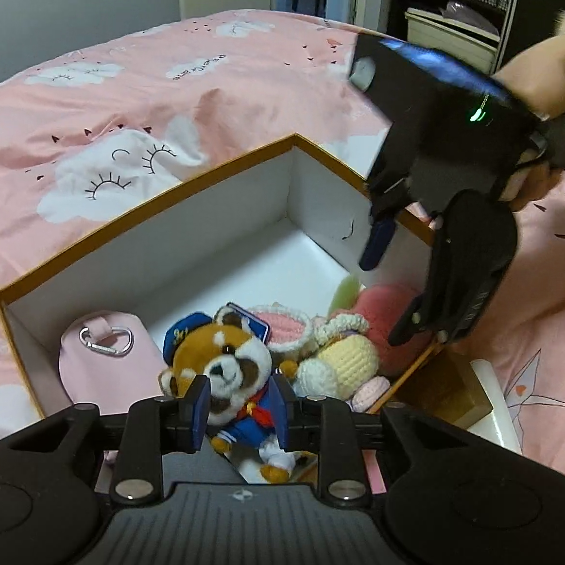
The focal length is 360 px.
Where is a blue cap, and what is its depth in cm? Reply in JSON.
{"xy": [195, 320], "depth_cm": 26.5}
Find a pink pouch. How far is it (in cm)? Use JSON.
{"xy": [111, 381], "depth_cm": 26.0}
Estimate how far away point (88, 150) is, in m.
0.425
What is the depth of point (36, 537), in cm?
4.2
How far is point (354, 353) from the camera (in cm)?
24.1
